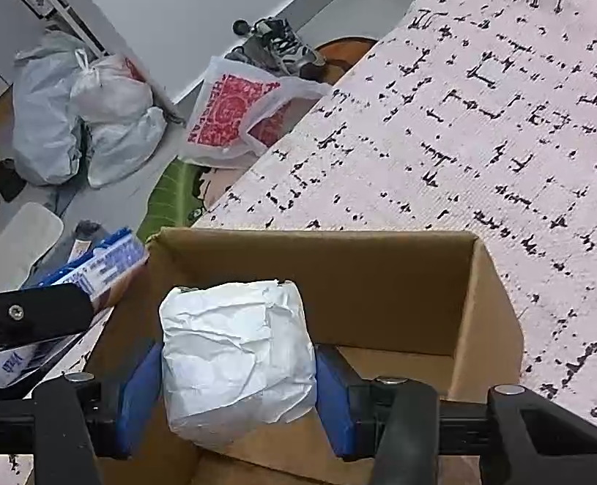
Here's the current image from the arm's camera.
Out of pixel <161, 23> and pixel <474, 4>, which one is the farther away?
=> Pixel <161, 23>
Out of pixel <141, 153> and pixel <206, 429>, which one is the farther away?
=> Pixel <141, 153>
Out of pixel <373, 189> and pixel <360, 247>, which one is the farther away?
=> Pixel <373, 189>
